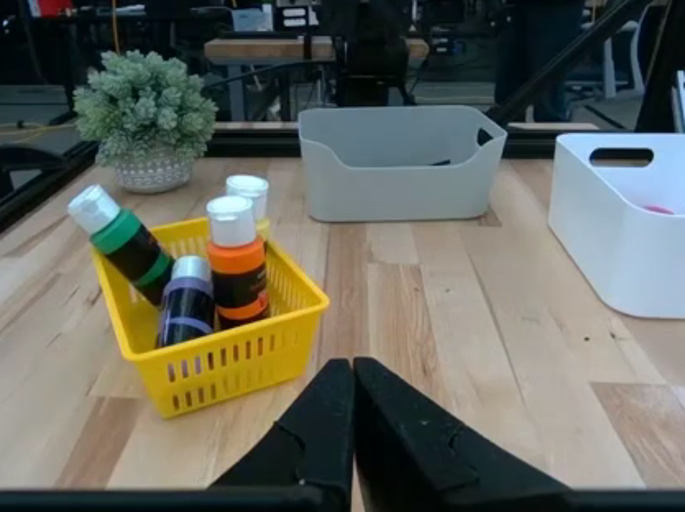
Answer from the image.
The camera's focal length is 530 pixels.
Input: Would panning the wrist camera slightly right bring the yellow basket @ (x=209, y=370) nearer the image centre?
Output: No.
Input: If only the right half of the picture were kept, would the spiky green plant be cropped out?
Output: Yes.
Input: Drag the spiky green plant horizontally toward the nearest side edge of the frame. Which of its sides is at the back, right or left?
Output: Right.
Input: In a per-half count of items, which half's total, left or right, does the yellow basket @ (x=209, y=370) not add to?
Output: Right.
